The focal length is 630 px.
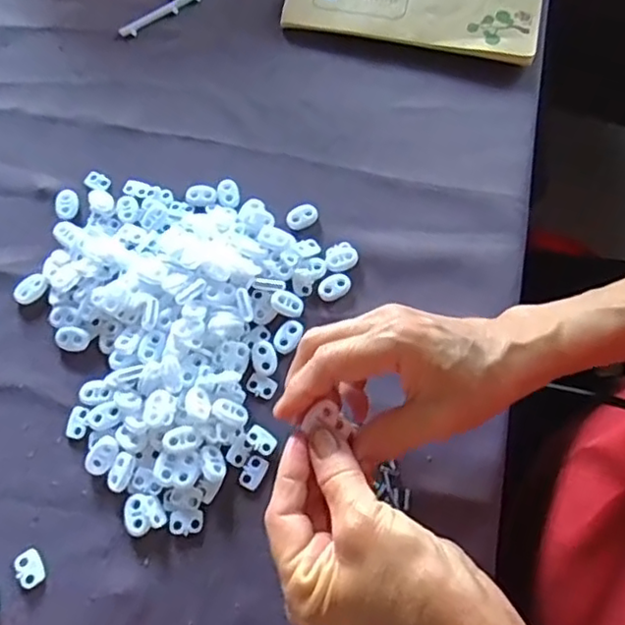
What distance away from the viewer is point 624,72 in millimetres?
618

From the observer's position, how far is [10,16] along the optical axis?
527mm

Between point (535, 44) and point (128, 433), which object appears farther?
point (535, 44)

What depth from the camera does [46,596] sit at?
0.384 m

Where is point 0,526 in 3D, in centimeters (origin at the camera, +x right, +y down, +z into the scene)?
(-18.1, 12.2, 39.8)

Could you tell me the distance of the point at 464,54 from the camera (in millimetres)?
477

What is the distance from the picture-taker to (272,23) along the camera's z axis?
50.4 centimetres

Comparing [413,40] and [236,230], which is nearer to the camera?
[236,230]

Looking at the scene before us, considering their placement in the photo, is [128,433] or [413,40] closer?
[128,433]

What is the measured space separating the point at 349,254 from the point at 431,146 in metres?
0.112

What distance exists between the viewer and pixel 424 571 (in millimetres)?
276

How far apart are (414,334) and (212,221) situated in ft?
0.631

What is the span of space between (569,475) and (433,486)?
0.091 meters

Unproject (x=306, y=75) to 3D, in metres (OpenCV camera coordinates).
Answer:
(-0.005, -0.193, 0.487)

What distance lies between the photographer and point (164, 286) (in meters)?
0.419

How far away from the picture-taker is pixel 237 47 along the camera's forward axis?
0.500m

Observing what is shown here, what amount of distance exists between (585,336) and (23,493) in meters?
0.338

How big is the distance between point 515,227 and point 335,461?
8.69 inches

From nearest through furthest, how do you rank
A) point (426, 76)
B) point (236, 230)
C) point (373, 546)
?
point (373, 546), point (236, 230), point (426, 76)

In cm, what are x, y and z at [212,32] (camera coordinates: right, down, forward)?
(-8.4, -23.6, 50.6)

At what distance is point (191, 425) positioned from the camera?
15.51 inches

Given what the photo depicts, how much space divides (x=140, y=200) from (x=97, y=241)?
0.136 ft

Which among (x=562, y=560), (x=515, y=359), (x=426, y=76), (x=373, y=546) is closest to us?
(x=373, y=546)
